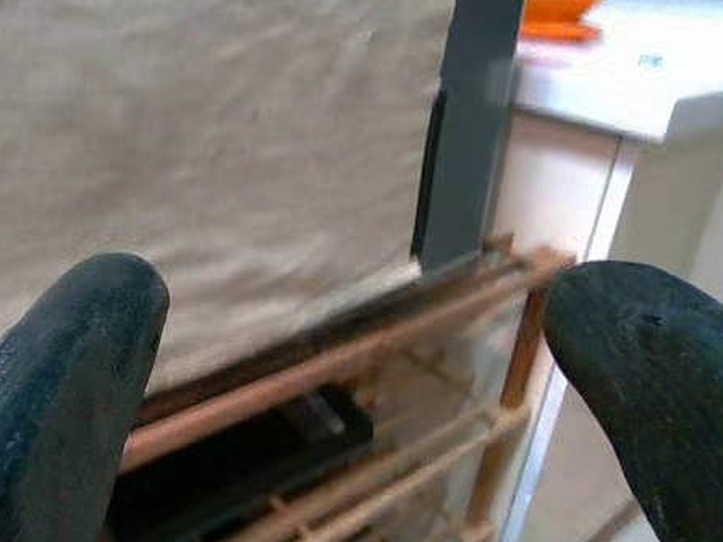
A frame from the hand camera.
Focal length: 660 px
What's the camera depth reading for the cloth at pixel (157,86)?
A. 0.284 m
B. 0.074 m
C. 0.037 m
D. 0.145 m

A

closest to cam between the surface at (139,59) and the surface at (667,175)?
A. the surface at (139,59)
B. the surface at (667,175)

A

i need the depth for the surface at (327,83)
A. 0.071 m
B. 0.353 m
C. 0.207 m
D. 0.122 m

B

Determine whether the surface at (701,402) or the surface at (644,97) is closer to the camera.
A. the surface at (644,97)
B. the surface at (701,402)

B

